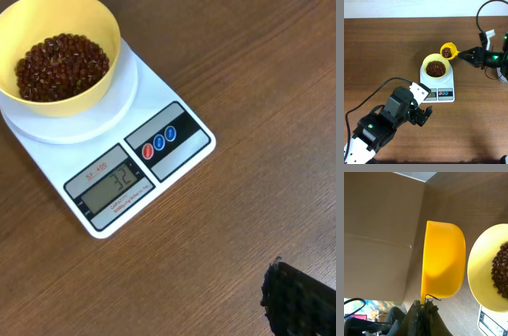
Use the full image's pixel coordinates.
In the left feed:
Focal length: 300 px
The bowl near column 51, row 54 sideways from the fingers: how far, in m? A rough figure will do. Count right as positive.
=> -0.08
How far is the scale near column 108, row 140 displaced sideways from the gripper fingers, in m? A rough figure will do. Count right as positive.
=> -0.02
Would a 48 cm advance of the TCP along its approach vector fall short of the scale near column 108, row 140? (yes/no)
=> no
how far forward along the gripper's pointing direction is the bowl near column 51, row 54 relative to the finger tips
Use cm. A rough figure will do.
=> 25
